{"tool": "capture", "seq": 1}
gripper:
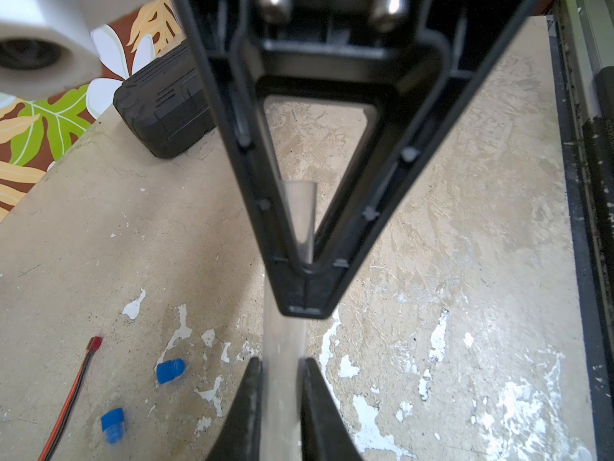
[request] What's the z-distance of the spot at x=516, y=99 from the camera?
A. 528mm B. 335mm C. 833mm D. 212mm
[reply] B
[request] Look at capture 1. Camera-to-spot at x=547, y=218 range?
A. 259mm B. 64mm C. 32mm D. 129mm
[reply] A
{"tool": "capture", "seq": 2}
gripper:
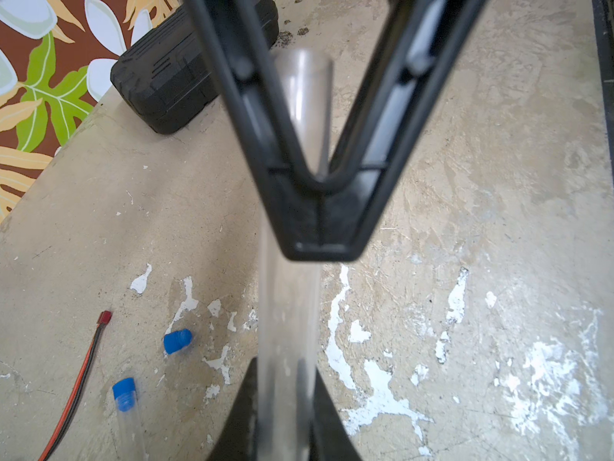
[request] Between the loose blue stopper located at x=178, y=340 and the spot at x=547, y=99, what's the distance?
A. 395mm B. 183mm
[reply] A
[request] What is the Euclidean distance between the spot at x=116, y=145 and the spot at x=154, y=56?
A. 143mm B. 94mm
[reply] A
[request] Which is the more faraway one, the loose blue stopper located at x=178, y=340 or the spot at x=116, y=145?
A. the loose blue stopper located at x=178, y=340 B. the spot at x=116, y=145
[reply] B
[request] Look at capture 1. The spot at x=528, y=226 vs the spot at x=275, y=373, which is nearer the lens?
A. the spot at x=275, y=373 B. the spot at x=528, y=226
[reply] A
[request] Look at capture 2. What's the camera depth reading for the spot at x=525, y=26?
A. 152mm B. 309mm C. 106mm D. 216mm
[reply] B
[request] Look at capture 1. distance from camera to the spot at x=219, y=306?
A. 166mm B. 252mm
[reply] B
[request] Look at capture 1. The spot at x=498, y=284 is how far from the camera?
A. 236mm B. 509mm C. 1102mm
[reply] A
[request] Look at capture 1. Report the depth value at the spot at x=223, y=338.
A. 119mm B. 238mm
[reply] B
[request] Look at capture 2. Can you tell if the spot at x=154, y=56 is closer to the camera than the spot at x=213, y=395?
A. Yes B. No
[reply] B
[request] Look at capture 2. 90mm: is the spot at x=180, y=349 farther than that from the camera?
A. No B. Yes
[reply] B
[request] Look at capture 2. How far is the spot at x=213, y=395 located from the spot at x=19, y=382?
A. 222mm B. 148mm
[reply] A
